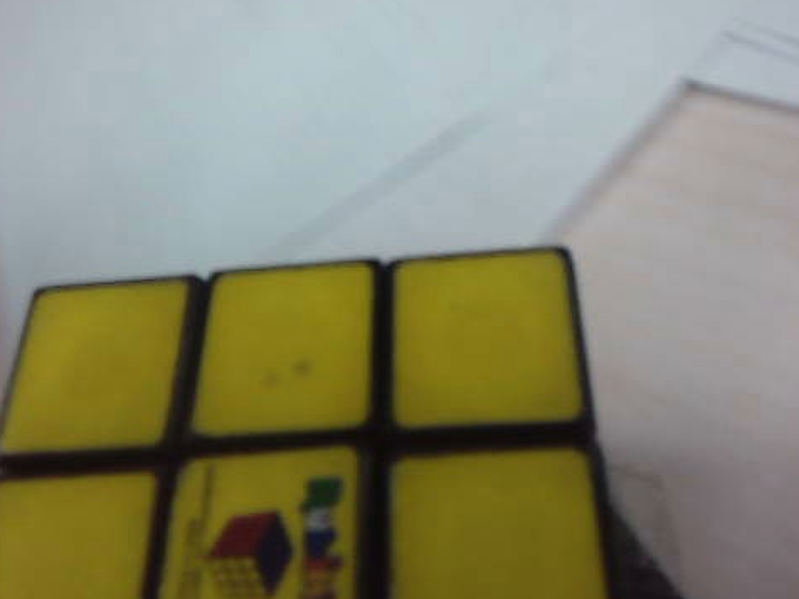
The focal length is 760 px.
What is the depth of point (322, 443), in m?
0.067
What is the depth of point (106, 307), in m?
0.077
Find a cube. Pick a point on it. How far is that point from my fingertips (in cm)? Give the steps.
Where the fingertips would meet: at (348, 500), depth ~ 9.6 cm
Cube: at (486, 340), depth ~ 7.1 cm
Forward = object depth - fingertip depth = 7.1 - 9.6 = -2.5 cm
Right of the fingertips ~ 1.5 cm
Down from the fingertips ~ -2.4 cm
Total distance = sqrt(forward**2 + right**2 + down**2) = sqrt((-2.5)**2 + 1.5**2 + (-2.4)**2) = 3.8 cm
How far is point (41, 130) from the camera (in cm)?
23.8
